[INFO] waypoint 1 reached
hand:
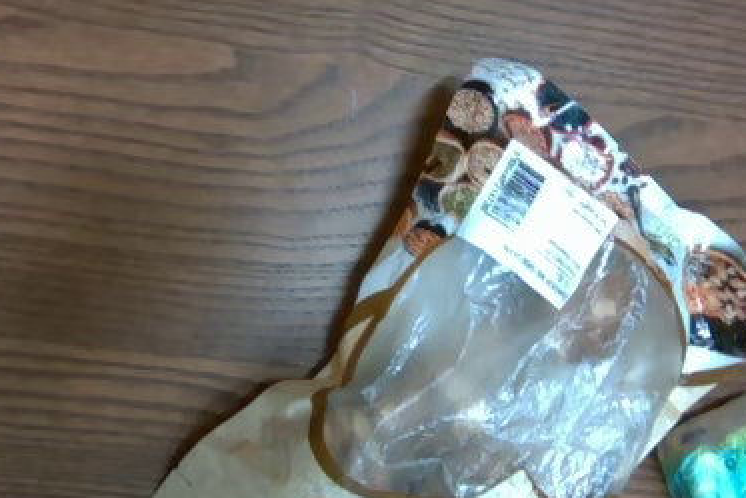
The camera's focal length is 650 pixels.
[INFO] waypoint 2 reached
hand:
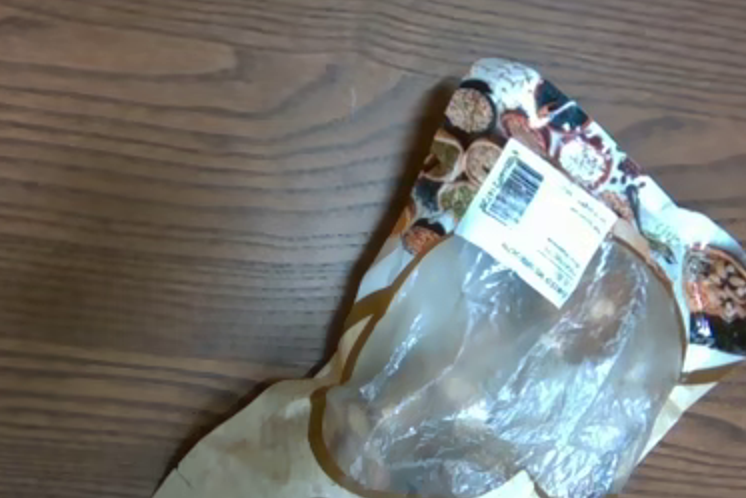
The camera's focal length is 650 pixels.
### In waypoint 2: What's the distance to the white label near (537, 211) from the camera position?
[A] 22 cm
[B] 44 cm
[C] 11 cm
A

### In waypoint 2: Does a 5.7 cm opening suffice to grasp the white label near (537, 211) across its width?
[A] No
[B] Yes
B

